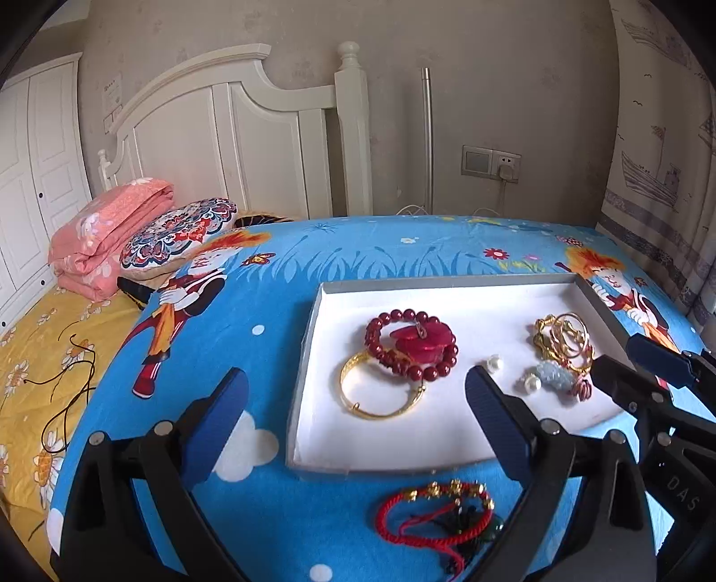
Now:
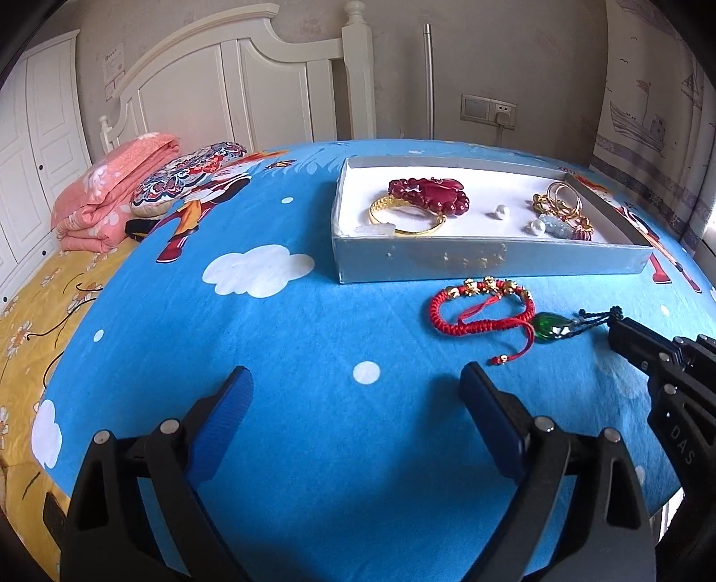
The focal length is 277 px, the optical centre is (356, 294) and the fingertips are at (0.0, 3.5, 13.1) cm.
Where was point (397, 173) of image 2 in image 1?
[378, 303]
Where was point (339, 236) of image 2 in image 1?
[295, 462]
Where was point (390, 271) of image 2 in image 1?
[351, 476]
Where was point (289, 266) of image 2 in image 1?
[254, 444]
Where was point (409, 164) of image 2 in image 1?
[393, 287]
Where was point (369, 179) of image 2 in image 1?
[347, 310]
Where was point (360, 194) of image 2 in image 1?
[333, 337]
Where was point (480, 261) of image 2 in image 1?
[450, 469]
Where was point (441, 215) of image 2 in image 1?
[421, 382]
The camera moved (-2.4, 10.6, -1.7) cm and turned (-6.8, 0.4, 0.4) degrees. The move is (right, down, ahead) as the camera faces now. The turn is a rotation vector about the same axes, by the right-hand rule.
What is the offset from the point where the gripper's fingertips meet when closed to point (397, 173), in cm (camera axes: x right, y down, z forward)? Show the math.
In image 1: (378, 303)
Lens distortion: too large to triangulate
Depth ≈ 27.4 cm
Right of the camera ≈ 4.3 cm
Down from the camera ≈ -13.0 cm
From the fingertips = (right, down, depth) - fingertips = (4.3, -13.0, 27.4) - (0.0, 3.5, 13.1) = (4.3, -16.5, 14.3) cm
Would closing now pinch that exact spot? no
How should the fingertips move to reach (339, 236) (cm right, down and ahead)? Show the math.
In image 1: (295, 462)
Lens distortion: too large to triangulate
Depth ≈ 14.9 cm
Right of the camera = (x - centre x) * depth / focal length = (339 - 356) * 14.9 / 277 = -0.9 cm
Down from the camera = (y - centre y) * depth / focal length = (236 - 294) * 14.9 / 277 = -3.1 cm
From the fingertips = (right, down, depth) - fingertips = (-0.9, -3.1, 14.9) - (0.0, 3.5, 13.1) = (-0.9, -6.6, 1.8) cm
Would closing now pinch that exact spot? no
